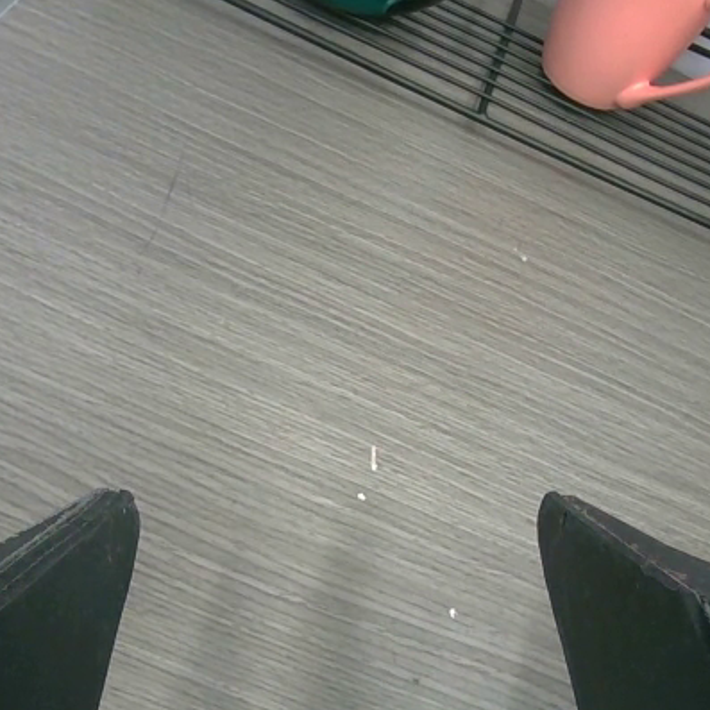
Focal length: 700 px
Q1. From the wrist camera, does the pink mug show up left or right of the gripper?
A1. right

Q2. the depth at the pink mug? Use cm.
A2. 35.8 cm

